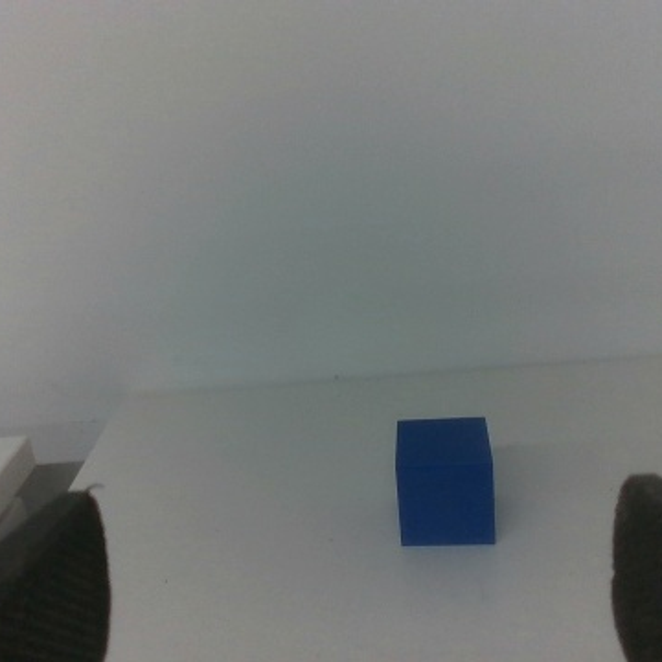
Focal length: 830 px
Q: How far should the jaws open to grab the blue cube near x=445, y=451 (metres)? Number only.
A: 0.05
